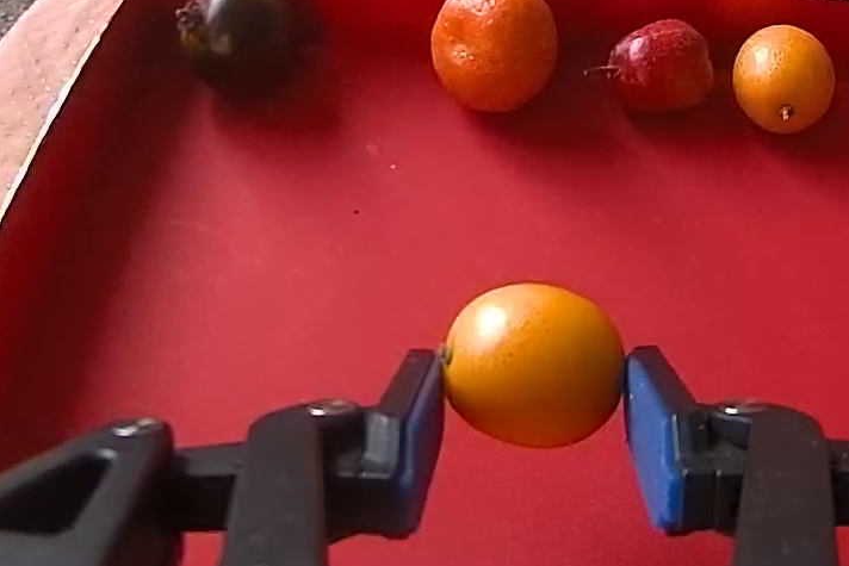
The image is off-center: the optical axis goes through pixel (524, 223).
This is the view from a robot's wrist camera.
Q: Estimate where the mandarin is relative to the camera in 3D, returning x, y, z in centimetres with axes x right, y down, z forward.
A: (-1.0, -3.3, 26.1)
